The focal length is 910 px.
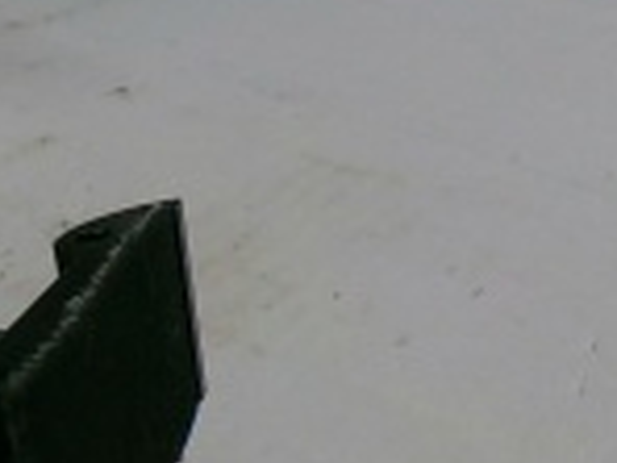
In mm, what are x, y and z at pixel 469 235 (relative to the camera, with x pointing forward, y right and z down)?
(307, 55, 1)

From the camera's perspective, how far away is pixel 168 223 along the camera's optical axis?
108 millimetres

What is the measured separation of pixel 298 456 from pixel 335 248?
0.094 meters

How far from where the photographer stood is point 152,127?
0.401m

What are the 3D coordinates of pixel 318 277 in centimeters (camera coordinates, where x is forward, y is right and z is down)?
(29.6, 0.4, 1.5)

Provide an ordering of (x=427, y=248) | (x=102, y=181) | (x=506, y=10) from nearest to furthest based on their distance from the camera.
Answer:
(x=427, y=248)
(x=102, y=181)
(x=506, y=10)

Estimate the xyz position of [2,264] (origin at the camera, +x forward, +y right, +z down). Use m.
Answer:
(0.323, -0.101, 0.012)

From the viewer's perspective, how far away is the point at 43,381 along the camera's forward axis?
7.6cm

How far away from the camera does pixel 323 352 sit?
26.4 centimetres

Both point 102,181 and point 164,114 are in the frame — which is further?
point 164,114

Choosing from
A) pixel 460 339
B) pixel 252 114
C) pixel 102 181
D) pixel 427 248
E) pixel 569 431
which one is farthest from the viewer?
pixel 252 114

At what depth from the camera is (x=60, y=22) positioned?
519 mm

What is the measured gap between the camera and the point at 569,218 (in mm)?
308

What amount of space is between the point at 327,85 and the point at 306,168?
0.250 feet

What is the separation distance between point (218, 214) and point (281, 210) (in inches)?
0.87

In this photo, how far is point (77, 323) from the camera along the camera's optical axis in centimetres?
8.3

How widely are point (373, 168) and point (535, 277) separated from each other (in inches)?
3.62

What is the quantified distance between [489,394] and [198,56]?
0.902 ft

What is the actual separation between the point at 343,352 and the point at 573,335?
0.220 ft

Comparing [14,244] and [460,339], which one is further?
[14,244]

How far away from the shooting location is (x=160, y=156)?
1.240 ft

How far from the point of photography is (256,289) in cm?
29.4
